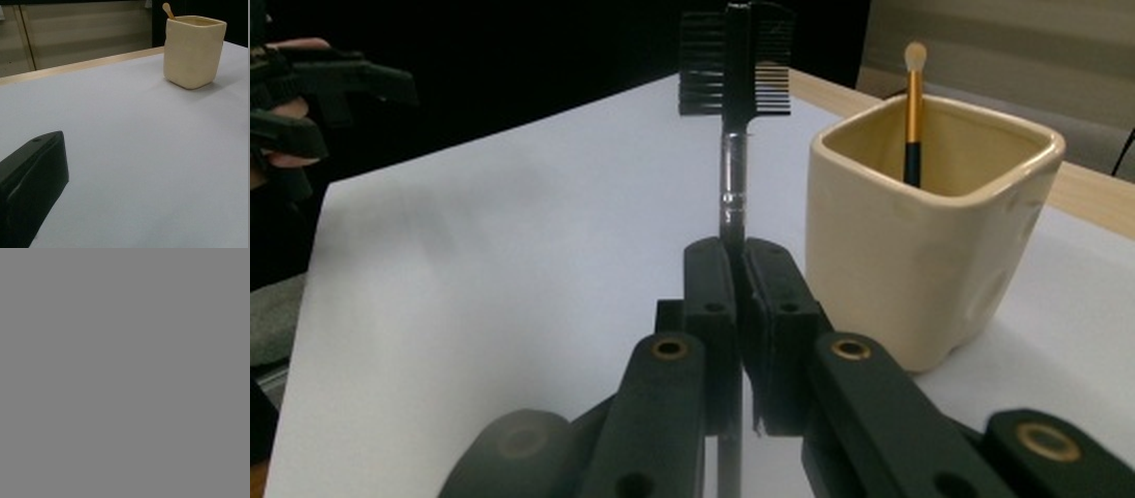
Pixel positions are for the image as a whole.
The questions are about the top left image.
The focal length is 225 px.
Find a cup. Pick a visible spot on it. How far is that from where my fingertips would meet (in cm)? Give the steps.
Where the fingertips would meet: at (170, 139), depth ≈ 11.4 cm
Cup: at (192, 50), depth ≈ 36.2 cm
Ahead = object depth - fingertip depth = 36.2 - 11.4 = 24.8 cm
Right of the fingertips ≈ 5.8 cm
Down from the fingertips ≈ -12.7 cm
Straight-line distance = √(ahead² + right² + down²) = √(24.8² + 5.8² + (-12.7)²) = 28.5 cm
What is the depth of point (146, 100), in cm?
36.7
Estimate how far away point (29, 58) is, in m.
1.35
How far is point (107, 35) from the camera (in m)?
1.61
